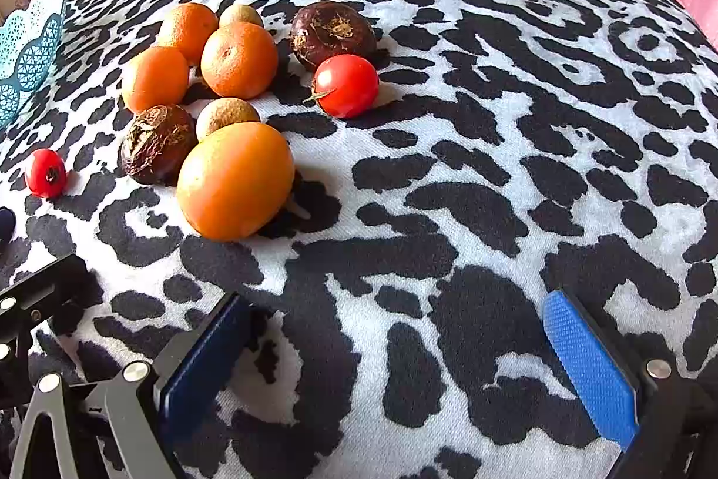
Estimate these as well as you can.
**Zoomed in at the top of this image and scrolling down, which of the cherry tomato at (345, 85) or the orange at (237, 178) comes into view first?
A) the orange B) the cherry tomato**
B)

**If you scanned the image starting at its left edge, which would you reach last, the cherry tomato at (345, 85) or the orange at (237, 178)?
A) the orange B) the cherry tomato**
B)

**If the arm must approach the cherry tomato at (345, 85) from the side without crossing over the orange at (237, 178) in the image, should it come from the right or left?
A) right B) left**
A)

